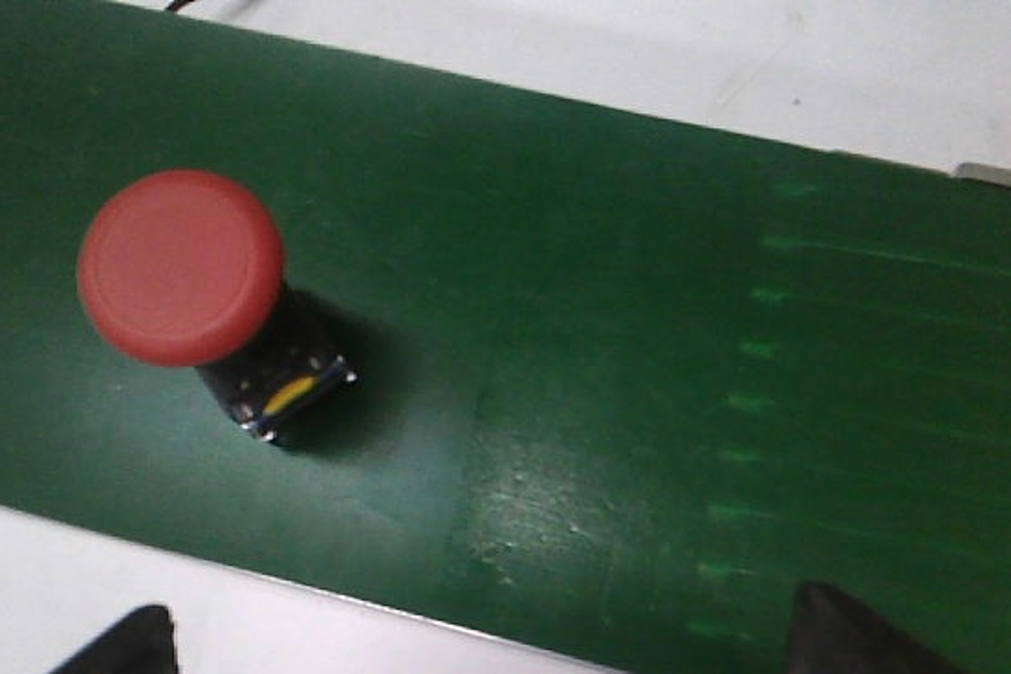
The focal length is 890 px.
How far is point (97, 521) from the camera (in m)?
0.23
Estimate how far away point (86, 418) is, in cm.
23.6
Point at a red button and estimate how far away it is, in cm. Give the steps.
Position in the image: (182, 257)
Opposite edges: (79, 268), (282, 268)
Size in the image = 282 - 79 = 203 px
Physical size ≈ 3.7 cm
Depth = focal length × physical size / size in the image = 890 × 3.7 / 203 = 16.2 cm
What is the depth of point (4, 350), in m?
0.24
